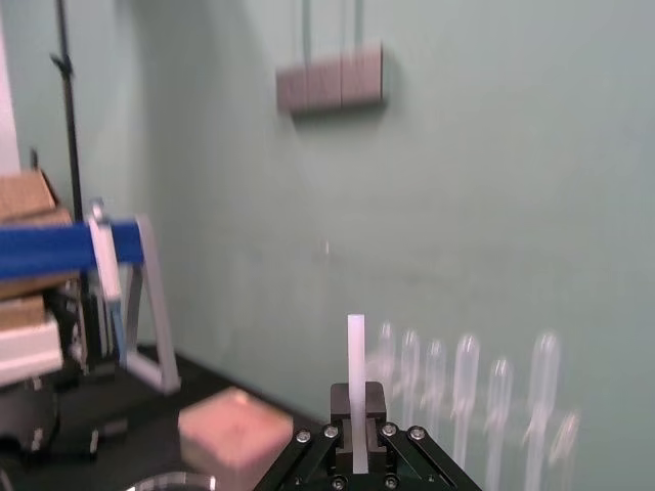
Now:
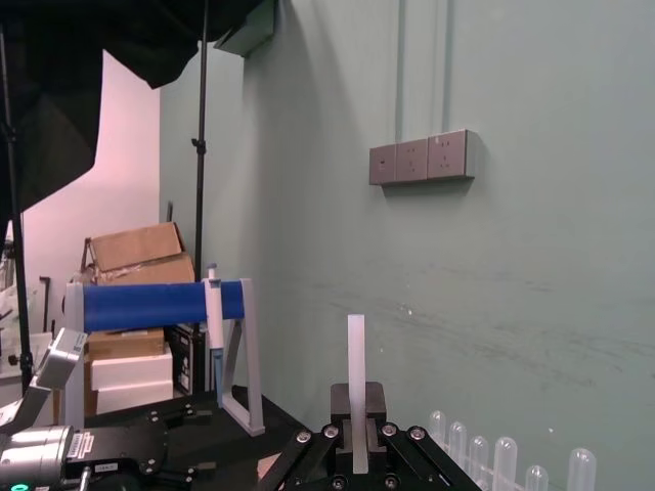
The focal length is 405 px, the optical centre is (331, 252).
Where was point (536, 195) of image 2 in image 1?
[453, 116]
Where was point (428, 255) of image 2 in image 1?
[344, 186]
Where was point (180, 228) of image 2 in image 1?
[51, 178]
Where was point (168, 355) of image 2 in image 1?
[52, 324]
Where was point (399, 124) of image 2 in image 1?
[307, 43]
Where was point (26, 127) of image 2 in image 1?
out of view
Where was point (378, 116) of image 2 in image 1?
[282, 34]
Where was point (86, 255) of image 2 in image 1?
out of view
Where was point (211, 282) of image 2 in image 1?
[98, 223]
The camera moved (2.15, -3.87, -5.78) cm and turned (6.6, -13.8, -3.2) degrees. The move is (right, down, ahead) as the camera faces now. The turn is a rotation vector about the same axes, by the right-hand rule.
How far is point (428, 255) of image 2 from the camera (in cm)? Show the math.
Match in image 1: (344, 186)
Lens distortion: small
With the camera's turn undone = (344, 186) rotated by (-6.6, 13.8, 3.2) degrees = (446, 235)
Parallax in y = 235 - 255 = -20 px
Pixels from centre = 235 - 252 = -17 px
Depth = (focal length * move down - pixels from centre * move ahead) / parallax = (405 * (-3.87) - (-17) * (-5.78)) / (-20) = (-1567.35 - 98.26) / (-20) = -1665.61 / (-20) = 83.3 cm
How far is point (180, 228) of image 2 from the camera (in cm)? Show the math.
Match in image 1: (51, 178)
Lens distortion: small
With the camera's turn undone = (51, 178) rotated by (-6.6, 13.8, 3.2) degrees = (182, 221)
Parallax in y = 221 - 228 = -7 px, too small to triangulate
Depth by eye: about 216.9 cm
